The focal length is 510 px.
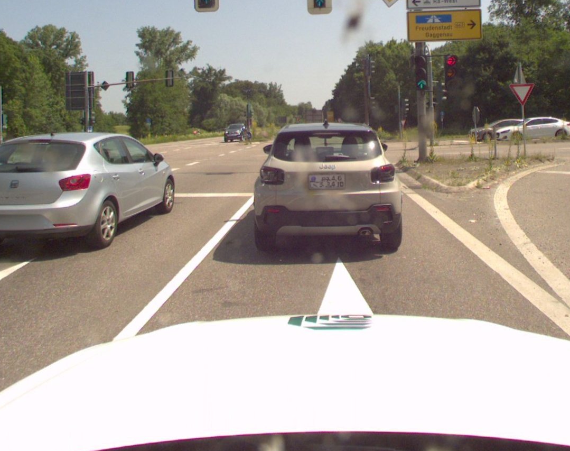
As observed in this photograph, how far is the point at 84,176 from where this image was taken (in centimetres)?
617

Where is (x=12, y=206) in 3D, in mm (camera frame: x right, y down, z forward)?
(-2973, -253, 5984)

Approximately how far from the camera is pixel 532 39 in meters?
52.5

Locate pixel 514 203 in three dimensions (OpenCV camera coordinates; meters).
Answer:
(4.21, -0.41, 9.16)

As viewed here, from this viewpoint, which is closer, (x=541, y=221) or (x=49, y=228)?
(x=49, y=228)

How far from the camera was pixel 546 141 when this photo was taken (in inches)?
1010

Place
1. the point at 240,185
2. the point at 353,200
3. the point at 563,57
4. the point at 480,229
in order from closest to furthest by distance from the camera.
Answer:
the point at 353,200 < the point at 480,229 < the point at 240,185 < the point at 563,57

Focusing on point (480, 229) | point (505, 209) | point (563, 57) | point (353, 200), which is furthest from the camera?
point (563, 57)

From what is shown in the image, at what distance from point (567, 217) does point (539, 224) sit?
33.8 inches

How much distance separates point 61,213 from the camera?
5979 mm

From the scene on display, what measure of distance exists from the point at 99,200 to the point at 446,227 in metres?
4.64

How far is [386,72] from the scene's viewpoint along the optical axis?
221ft

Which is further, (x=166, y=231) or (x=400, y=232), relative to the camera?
(x=166, y=231)

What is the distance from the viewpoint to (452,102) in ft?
186

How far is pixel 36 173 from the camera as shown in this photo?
602cm

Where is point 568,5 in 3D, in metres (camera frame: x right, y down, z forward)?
(40.59, -30.56, 65.81)

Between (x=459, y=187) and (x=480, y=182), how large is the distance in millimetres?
1087

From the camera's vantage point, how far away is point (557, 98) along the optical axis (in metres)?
48.1

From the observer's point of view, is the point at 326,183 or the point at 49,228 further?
the point at 49,228

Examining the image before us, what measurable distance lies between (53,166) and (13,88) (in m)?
84.6

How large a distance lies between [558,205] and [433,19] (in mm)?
8936

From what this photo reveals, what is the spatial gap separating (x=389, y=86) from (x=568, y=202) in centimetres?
5809

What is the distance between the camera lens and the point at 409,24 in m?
15.4
